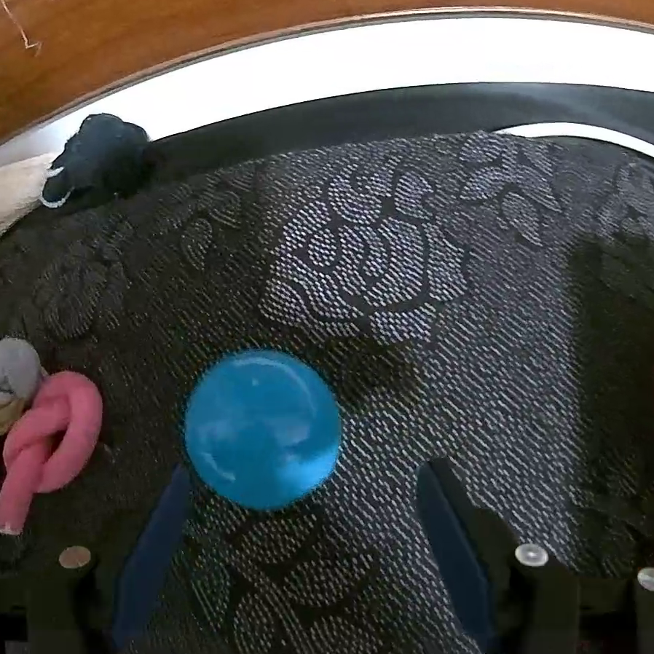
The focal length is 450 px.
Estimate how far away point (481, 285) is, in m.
0.18
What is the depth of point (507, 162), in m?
0.20
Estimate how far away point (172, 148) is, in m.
0.26
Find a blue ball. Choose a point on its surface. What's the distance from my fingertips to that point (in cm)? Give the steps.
Where the fingertips would meet: at (304, 475), depth ≈ 12.9 cm
Blue ball: at (264, 427), depth ≈ 13.2 cm
Forward = object depth - fingertip depth = 13.2 - 12.9 = 0.3 cm
Right of the fingertips ≈ -1.2 cm
Down from the fingertips ≈ -1.4 cm
Straight-line distance = sqrt(forward^2 + right^2 + down^2) = sqrt(0.3^2 + (-1.2)^2 + (-1.4)^2) = 1.9 cm
